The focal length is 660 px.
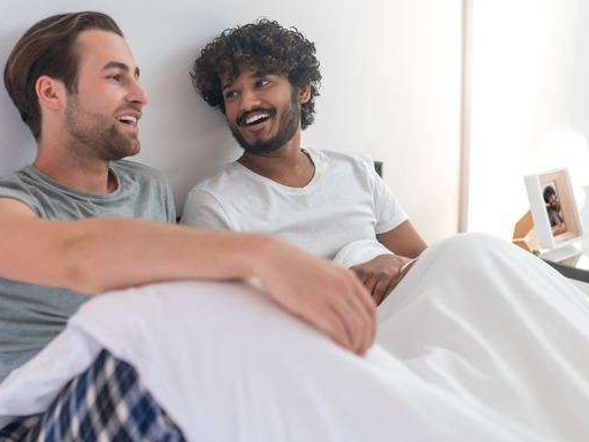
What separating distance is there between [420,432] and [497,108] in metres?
1.86

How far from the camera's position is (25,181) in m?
1.23

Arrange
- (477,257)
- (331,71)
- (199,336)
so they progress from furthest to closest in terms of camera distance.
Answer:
(331,71) > (477,257) > (199,336)

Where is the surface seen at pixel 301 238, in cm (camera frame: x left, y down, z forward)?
(-2, 5, 168)

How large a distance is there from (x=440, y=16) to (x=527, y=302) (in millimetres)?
1372

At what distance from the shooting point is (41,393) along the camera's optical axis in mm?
876

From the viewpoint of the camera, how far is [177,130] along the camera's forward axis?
1.63 meters

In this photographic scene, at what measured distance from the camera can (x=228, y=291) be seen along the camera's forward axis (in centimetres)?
79

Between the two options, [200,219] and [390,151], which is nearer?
[200,219]

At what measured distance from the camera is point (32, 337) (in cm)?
114

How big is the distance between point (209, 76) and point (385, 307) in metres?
0.71

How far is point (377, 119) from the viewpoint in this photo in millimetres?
2086

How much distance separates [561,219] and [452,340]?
1.27 m

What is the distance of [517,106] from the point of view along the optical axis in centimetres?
243

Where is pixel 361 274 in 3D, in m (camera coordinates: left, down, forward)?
(-0.15, 0.12, 1.46)

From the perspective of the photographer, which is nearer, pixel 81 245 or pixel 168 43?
pixel 81 245

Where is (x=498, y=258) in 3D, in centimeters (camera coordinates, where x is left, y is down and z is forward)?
(-36, 7, 115)

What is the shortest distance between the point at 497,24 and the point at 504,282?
1.44m

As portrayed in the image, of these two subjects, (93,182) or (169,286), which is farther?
(93,182)

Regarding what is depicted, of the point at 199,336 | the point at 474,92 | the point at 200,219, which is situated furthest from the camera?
the point at 474,92

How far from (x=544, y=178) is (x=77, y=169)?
1448 mm

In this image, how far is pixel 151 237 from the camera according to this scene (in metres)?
0.85

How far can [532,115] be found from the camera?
98.0 inches
